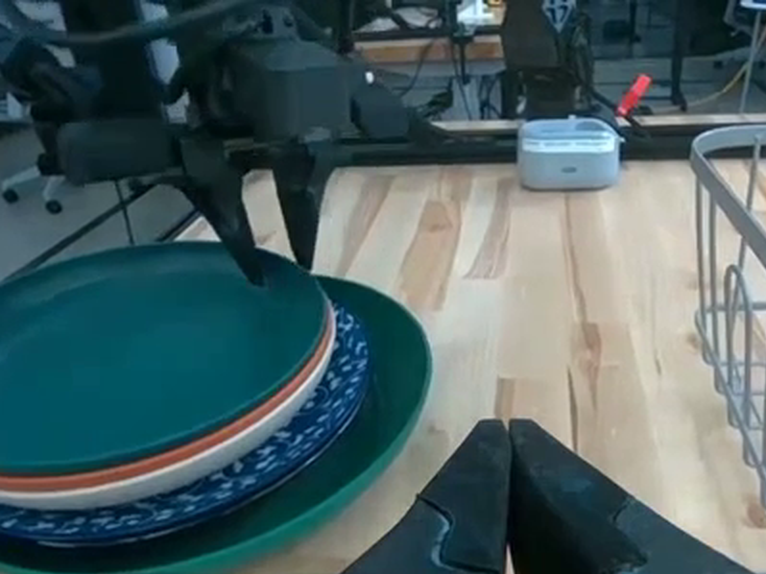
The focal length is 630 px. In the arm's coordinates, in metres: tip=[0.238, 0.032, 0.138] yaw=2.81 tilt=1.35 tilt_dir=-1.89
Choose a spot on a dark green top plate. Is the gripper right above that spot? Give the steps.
Dark green top plate: pixel (104, 356)
Going straight down, the gripper lands: below the picture
Gap right in the picture: about -0.210 m
Gap up in the picture: about 0.190 m
Picture right, in the arm's axes = (cos(yaw), sin(yaw)) = (cos(2.81), sin(2.81)) = (-0.946, 0.326)
Picture up, in the arm's axes = (-sin(yaw), cos(yaw)) = (-0.326, -0.946)
Move = gap right * picture right + gap up * picture up = -0.210 * (-0.946, 0.326) + 0.190 * (-0.326, -0.946) = (0.137, -0.248) m
Goal = tip + move = (0.238, 0.032) + (0.137, -0.248) = (0.375, -0.216) m
Length of the move = sqrt(0.137^2 + (-0.248)^2) = 0.283 m
Lined up (within 0.02 m)? 0.283 >= 0.02, so no
